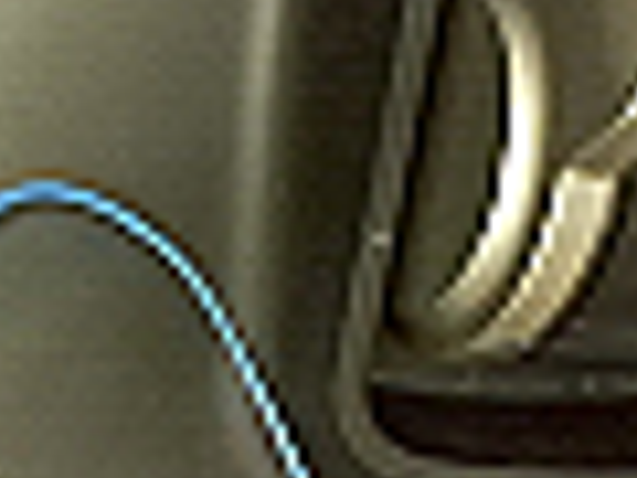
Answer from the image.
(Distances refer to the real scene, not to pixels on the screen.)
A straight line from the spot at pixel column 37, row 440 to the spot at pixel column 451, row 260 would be 0.138 m long.
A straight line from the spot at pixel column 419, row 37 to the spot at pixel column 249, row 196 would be 0.071 m long.
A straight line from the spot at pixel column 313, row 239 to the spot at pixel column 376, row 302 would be 0.029 m long.
